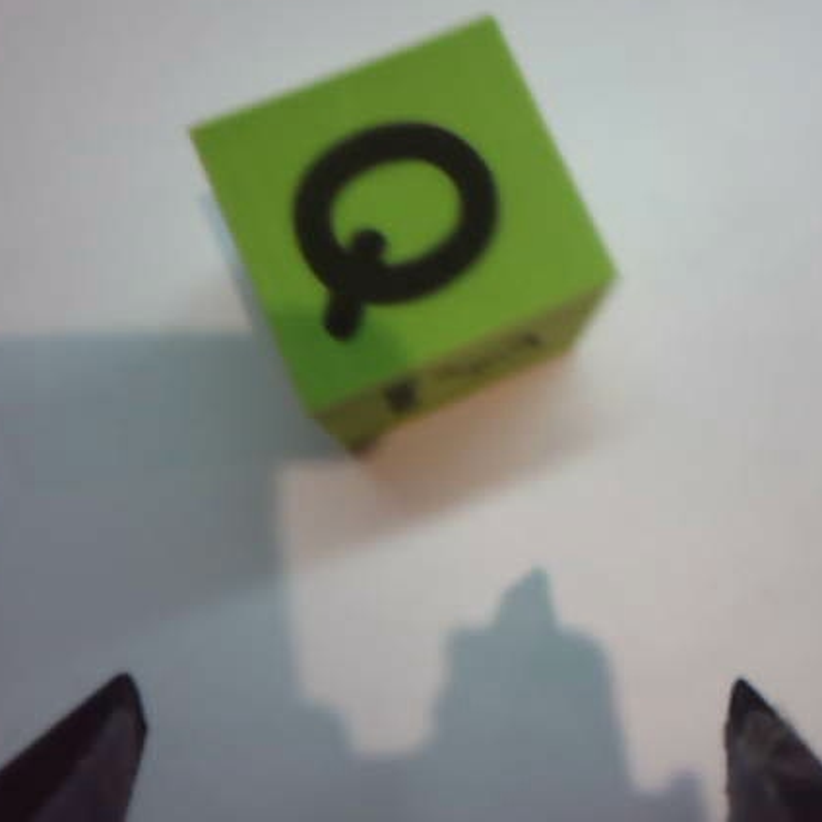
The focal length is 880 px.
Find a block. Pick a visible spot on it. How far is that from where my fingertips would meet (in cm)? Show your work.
Where the fingertips would meet: at (430, 711), depth ~ 9.5 cm
Block: at (425, 254), depth ~ 13.4 cm
Forward = object depth - fingertip depth = 13.4 - 9.5 = 3.9 cm
Right of the fingertips ~ -0.5 cm
Down from the fingertips ~ -5.4 cm
Straight-line distance = sqrt(forward**2 + right**2 + down**2) = sqrt(3.9**2 + (-0.5)**2 + (-5.4)**2) = 6.7 cm
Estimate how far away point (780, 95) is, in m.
0.198
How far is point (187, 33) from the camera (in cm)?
19.3
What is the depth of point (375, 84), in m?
0.138
